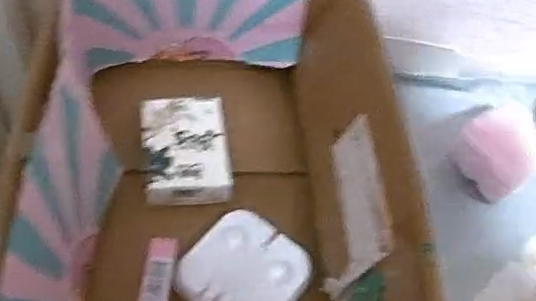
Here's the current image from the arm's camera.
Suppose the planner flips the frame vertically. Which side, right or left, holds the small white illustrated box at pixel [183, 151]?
left

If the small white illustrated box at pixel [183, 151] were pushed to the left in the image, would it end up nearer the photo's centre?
no

